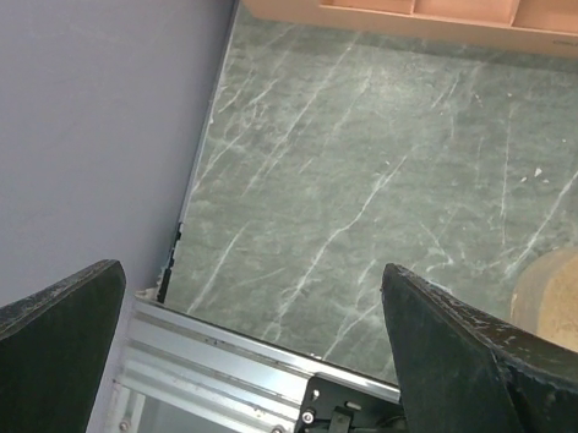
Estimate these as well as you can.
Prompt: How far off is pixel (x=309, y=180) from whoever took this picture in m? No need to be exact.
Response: 0.46

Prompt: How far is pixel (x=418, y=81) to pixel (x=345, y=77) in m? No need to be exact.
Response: 0.07

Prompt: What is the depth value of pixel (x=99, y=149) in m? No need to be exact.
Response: 0.38

